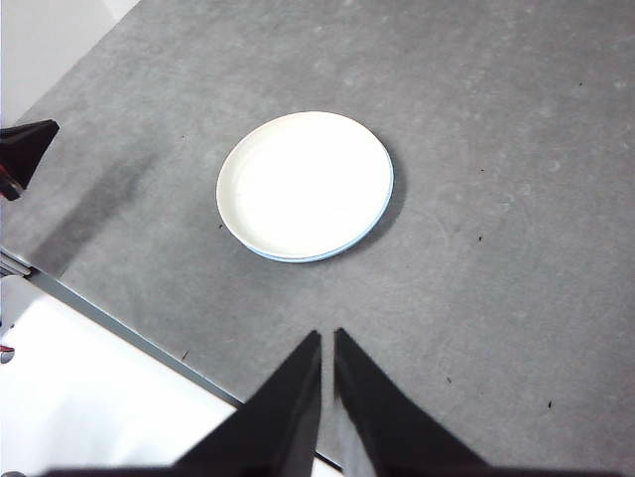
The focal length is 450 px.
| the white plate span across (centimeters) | 19.7 |
